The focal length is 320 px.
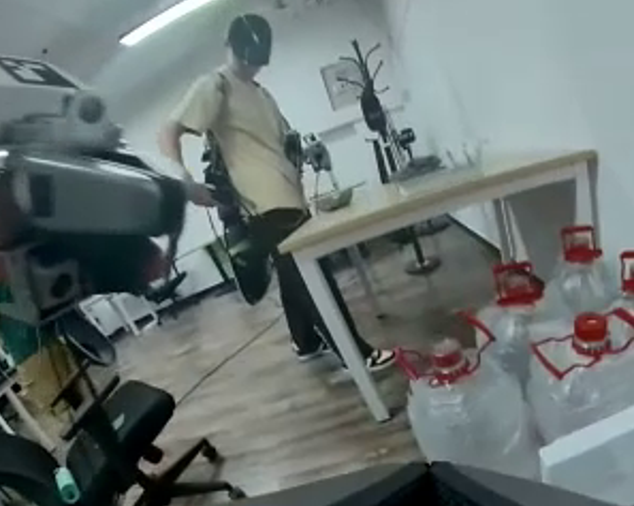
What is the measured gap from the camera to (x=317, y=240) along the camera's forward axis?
1022 mm

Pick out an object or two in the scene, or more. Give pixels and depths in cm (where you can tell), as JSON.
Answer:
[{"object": "person", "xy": [250, 139]}, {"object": "white door panel", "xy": [628, 434], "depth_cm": 30.7}]

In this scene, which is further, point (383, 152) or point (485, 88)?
point (383, 152)

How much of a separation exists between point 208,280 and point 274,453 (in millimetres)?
4063

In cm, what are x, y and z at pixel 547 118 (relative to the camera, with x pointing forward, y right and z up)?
(97.3, 80.1, 54.6)

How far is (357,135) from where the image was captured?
415.3 cm

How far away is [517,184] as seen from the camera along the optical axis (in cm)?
85.4

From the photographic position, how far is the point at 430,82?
2501 mm

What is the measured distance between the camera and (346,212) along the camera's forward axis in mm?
1166

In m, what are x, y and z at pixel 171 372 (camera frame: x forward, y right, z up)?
(2.899, -1.371, -1.022)

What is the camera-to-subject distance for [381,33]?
12.280 ft

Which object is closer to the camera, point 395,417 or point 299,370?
point 395,417

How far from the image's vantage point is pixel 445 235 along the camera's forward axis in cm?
309.4

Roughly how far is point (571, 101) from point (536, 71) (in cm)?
23.8

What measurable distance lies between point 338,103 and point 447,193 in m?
3.637

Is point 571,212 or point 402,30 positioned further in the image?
point 402,30

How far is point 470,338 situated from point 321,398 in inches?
31.79

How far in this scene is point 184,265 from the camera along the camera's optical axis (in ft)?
16.810
